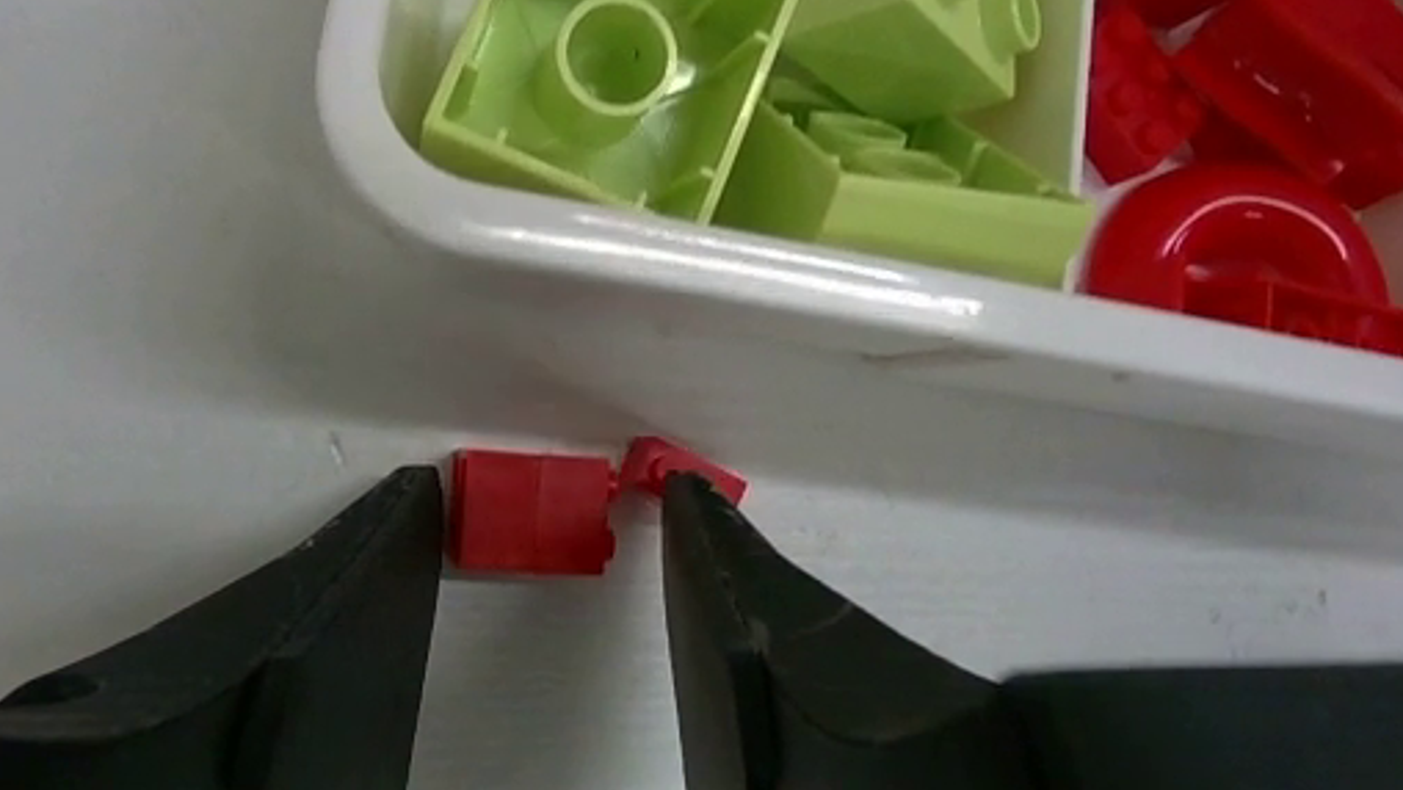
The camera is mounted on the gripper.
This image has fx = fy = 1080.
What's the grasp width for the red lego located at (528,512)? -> about 2.1 cm
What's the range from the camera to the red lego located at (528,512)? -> about 14.4 cm
